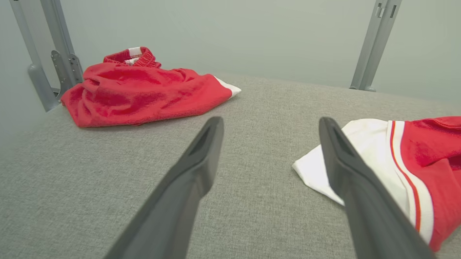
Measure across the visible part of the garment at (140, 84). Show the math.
Physical size ≈ 20.4 cm
Opposite edges: (61, 97), (209, 74)
Size in the image = √((209 − 61)² + (97 − 74)²) = 150 px
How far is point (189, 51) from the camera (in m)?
0.67
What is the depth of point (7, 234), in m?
0.17
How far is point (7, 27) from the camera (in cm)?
54.7
